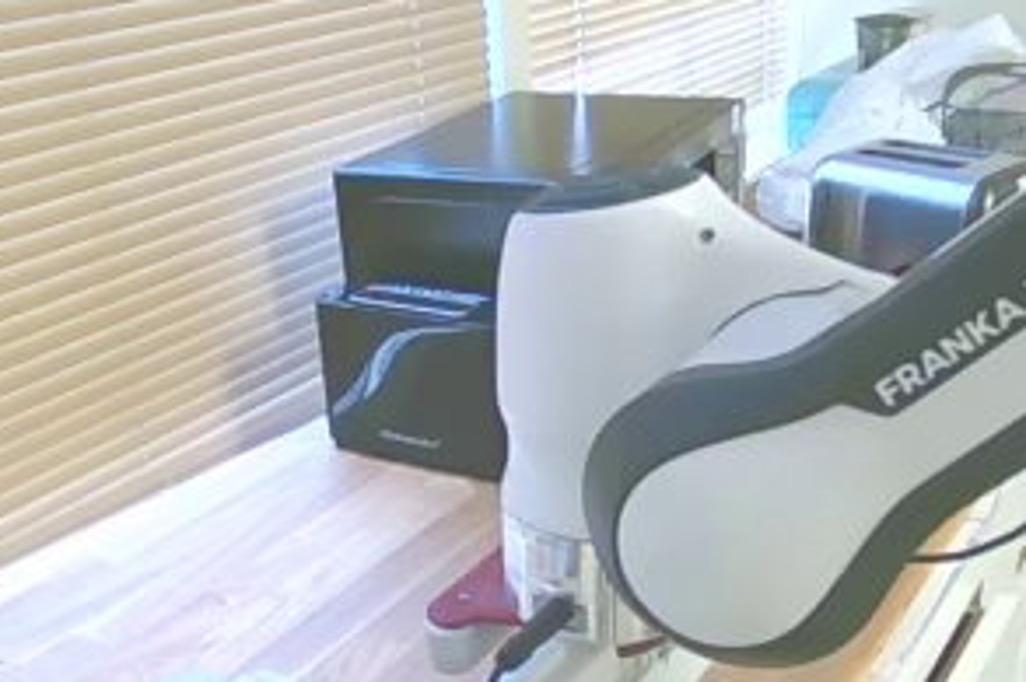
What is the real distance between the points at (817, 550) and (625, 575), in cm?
6.2
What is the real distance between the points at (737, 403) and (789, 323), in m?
0.075
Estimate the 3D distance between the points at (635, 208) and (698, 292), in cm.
3.8
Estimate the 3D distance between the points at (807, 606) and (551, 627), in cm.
15.5
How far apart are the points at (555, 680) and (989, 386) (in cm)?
22.4
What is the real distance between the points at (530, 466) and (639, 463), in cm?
12.4
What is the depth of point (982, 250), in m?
0.365
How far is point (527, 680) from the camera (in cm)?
53.7
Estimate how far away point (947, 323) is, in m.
0.370
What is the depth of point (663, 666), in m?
0.619
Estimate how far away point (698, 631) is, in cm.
42.3
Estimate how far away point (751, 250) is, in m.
0.491
